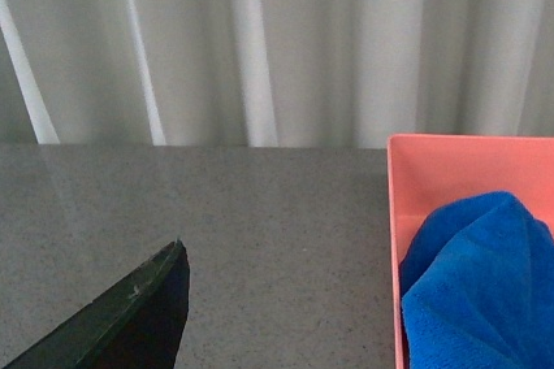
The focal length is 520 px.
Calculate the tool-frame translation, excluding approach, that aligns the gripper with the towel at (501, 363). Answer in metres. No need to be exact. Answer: Right by 0.08 m / down by 0.20 m
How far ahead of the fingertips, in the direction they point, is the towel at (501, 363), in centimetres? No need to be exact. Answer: 13 cm
